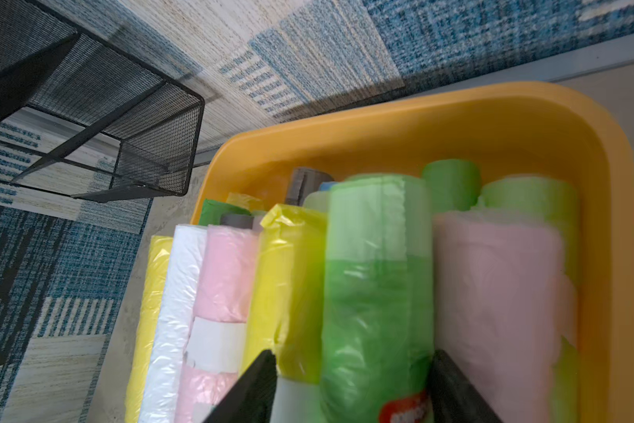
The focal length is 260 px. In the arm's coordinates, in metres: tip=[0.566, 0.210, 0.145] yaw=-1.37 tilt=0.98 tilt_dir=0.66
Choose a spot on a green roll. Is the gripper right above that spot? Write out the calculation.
Green roll: pixel (372, 291)
Where the gripper would land: (354, 370)
Error right in the image: about 0.012 m
Error up in the image: about 0.024 m
Image right, in the arm's axes = (cos(yaw), sin(yaw)) = (cos(-1.37), sin(-1.37)) = (0.199, -0.980)
Image up, in the arm's axes = (-sin(yaw), cos(yaw)) = (0.980, 0.199)
Move = error right * image right + error up * image up = 0.012 * (0.199, -0.980) + 0.024 * (0.980, 0.199) = (0.026, -0.007) m
Goal = tip + move = (0.566, 0.210) + (0.026, -0.007) = (0.592, 0.203) m
Length of the move = sqrt(0.026^2 + (-0.007)^2) = 0.027 m
Lined up (within 0.02 m)? 0.027 >= 0.02, so no
